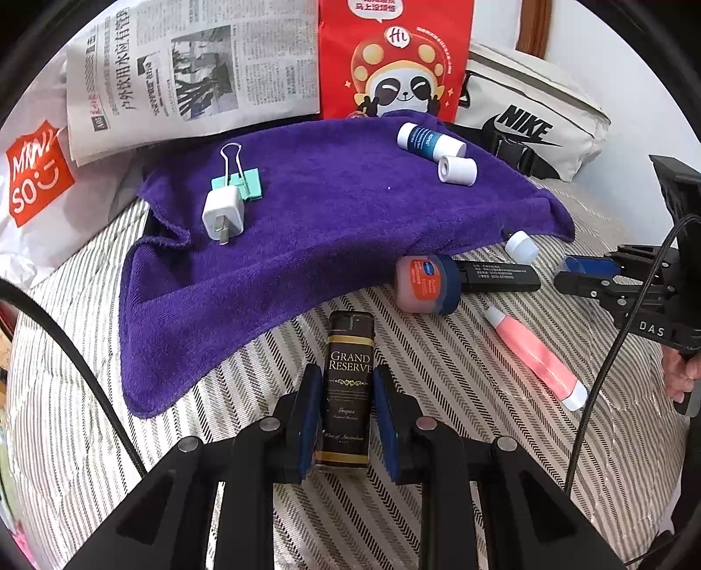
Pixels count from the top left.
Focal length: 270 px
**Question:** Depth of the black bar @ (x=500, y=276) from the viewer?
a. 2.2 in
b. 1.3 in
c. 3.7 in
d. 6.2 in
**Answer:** d.

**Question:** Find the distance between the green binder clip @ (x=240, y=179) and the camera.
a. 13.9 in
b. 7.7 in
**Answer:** b.

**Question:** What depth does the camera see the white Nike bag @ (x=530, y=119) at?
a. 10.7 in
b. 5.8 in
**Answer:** a.

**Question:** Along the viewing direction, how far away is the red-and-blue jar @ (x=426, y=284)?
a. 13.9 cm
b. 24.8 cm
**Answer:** a.

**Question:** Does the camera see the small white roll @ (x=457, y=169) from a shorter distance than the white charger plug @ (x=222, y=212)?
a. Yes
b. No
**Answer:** b.

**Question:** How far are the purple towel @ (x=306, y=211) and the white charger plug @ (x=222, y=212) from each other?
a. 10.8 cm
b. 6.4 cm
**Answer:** b.

